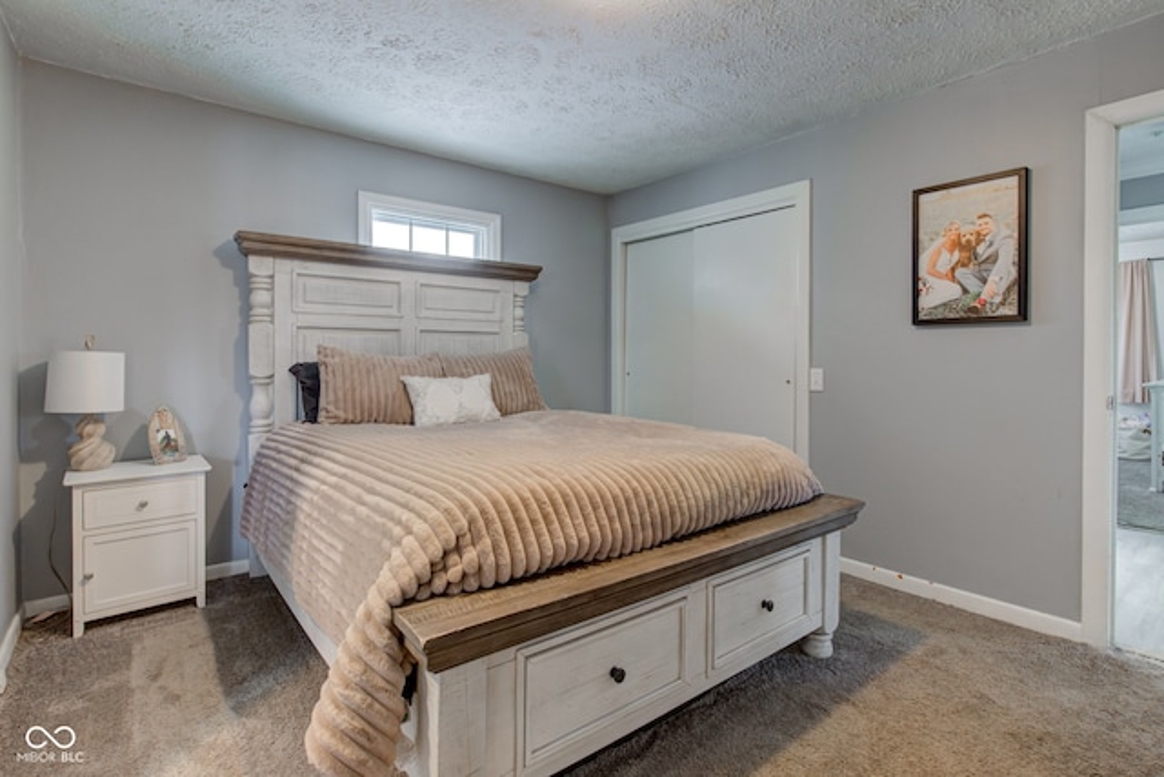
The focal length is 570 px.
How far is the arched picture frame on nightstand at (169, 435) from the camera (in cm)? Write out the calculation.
Opposite edges: (161, 406), (170, 463)
Physical size ≈ 24.7 cm
Apparent size = √((170 − 161)² + (463 − 406)²) = 58 px
Distance from the camera = focal length × physical size ÷ apparent size = 570 × 24.7 ÷ 58 = 242.7 cm
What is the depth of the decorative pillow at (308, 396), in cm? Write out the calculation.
Opposite edges: (305, 361), (308, 423)
Physical size ≈ 29.7 cm
Apparent size = √((308 − 305)² + (423 − 361)²) = 62 px
Distance from the camera = focal length × physical size ÷ apparent size = 570 × 29.7 ÷ 62 = 273.0 cm
